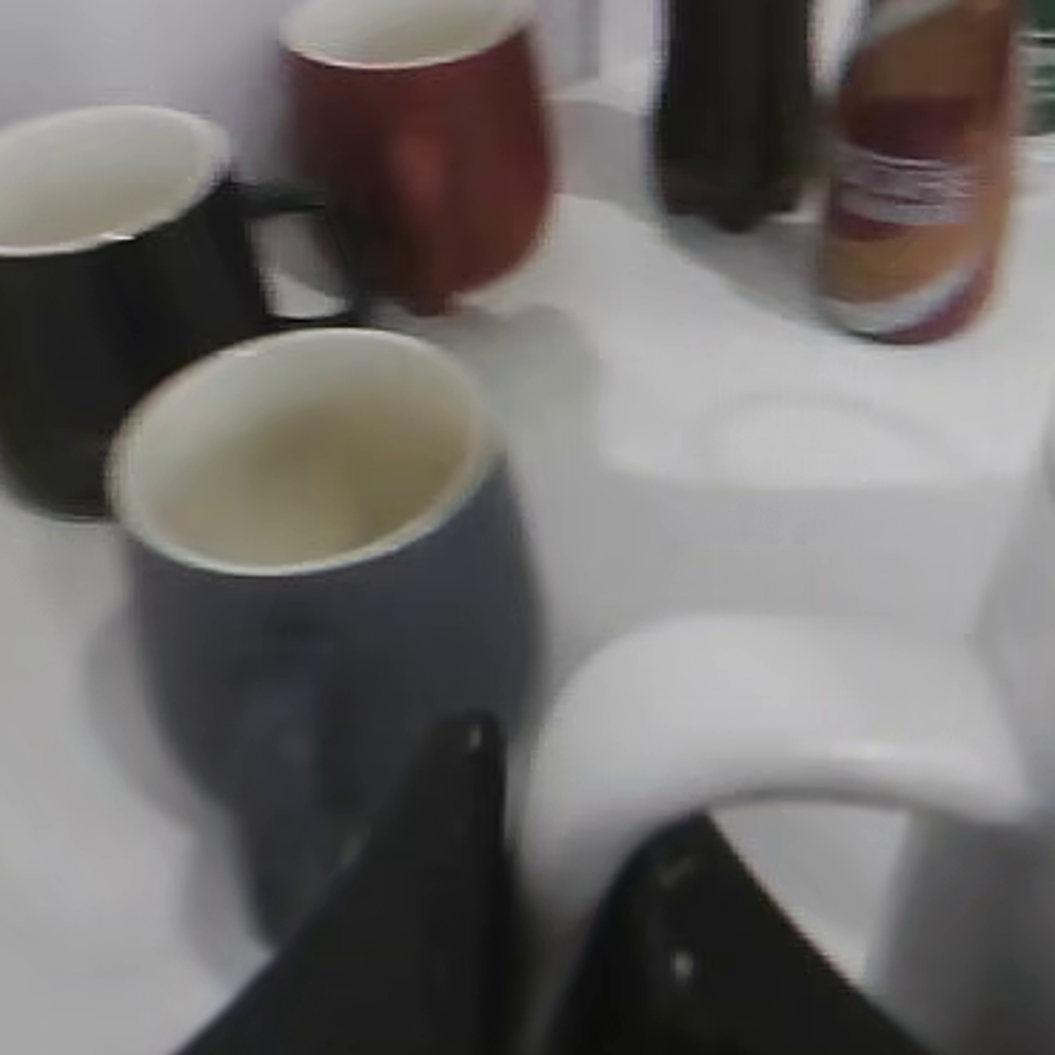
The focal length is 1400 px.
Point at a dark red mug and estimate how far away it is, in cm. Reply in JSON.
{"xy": [426, 129], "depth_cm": 43.0}
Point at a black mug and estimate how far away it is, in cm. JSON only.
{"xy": [67, 312], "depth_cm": 36.2}
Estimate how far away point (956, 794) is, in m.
0.10
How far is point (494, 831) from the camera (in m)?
0.10
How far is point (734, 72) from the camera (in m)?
0.46
